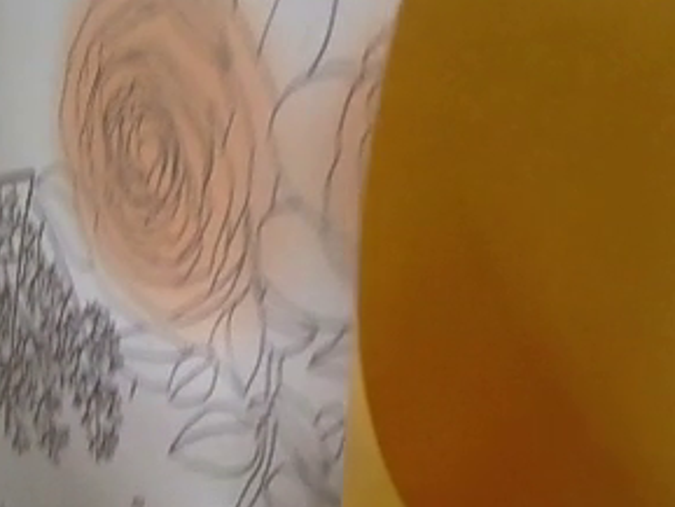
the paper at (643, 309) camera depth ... 6.2 cm
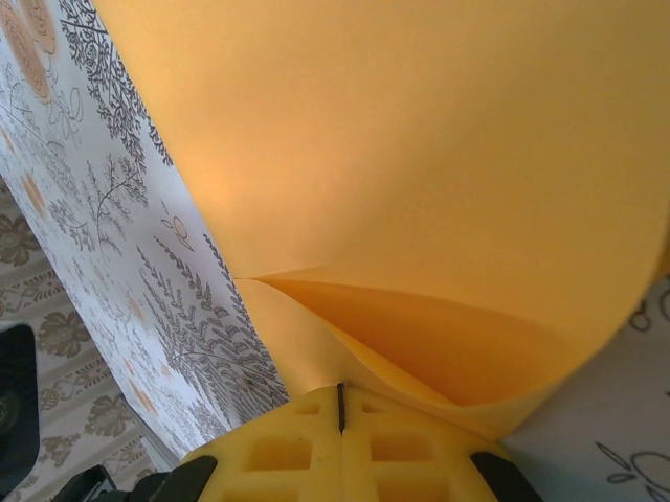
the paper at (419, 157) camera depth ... 5.3 cm
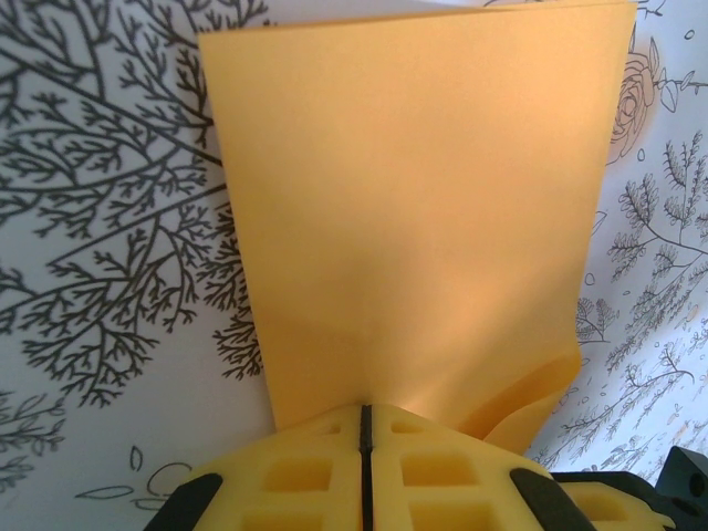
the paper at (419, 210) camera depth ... 7.9 cm
